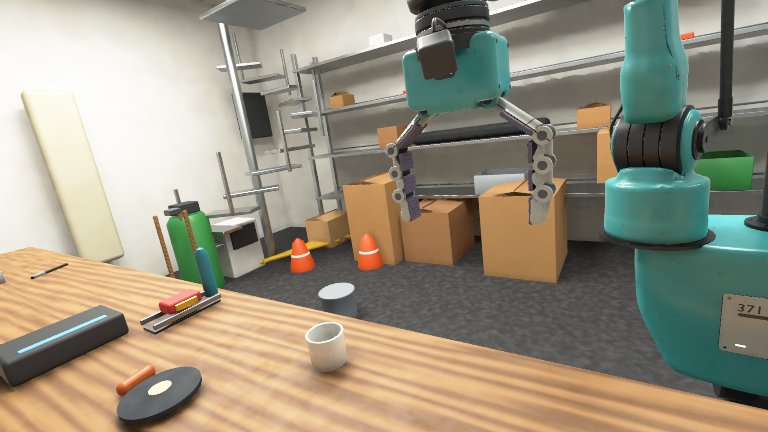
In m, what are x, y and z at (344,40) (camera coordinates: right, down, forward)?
(-0.468, -2.079, 4.258)

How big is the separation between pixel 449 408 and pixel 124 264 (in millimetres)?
4335

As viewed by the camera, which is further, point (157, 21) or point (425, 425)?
point (157, 21)

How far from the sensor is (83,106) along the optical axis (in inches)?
137.28

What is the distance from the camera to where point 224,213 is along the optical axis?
3377 millimetres

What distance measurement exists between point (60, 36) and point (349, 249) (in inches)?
134.46

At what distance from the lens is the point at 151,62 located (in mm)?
3981

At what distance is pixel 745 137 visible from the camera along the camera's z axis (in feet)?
8.72

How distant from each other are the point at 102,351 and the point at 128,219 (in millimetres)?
3642

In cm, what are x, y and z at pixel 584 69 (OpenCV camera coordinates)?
(171.5, -125.3, 307.3)

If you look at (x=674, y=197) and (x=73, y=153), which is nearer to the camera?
(x=674, y=197)

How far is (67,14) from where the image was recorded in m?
3.38

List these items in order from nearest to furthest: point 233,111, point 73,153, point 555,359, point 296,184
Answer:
point 555,359 → point 73,153 → point 233,111 → point 296,184

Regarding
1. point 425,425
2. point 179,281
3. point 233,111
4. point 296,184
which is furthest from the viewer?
point 296,184

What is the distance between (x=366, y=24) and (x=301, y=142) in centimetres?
179.9

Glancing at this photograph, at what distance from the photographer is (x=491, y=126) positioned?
3226 millimetres

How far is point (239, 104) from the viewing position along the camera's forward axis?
3.79 metres

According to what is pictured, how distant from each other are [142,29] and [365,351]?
4711mm

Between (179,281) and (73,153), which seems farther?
(73,153)

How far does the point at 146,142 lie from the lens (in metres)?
3.95

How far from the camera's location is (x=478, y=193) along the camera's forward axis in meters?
3.33

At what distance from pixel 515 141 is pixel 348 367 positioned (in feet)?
10.94

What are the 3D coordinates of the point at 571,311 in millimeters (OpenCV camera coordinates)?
(1200, 611, 2300)
